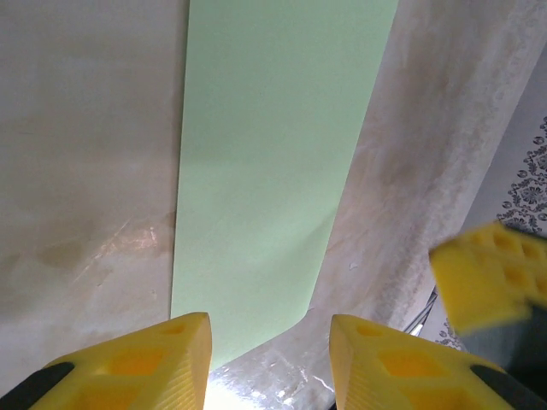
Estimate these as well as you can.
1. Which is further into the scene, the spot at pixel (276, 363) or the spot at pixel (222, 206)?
Of the spot at pixel (276, 363) and the spot at pixel (222, 206), the one with the larger depth is the spot at pixel (276, 363).
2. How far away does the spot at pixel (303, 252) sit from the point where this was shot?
Looking through the camera, the spot at pixel (303, 252) is about 0.190 m away.
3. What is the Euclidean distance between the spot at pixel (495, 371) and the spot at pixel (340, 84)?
As the crow flies, the spot at pixel (495, 371) to the spot at pixel (340, 84) is 0.126 m.
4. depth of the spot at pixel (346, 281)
From where the picture was taken, the spot at pixel (346, 281) is about 0.262 m away.
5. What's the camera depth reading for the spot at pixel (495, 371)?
The z-distance from the camera to the spot at pixel (495, 371) is 0.062 m.
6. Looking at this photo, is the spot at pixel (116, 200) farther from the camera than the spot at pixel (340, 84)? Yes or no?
No
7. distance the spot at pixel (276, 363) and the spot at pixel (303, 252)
The actual distance between the spot at pixel (276, 363) and the spot at pixel (303, 252) is close to 0.087 m.
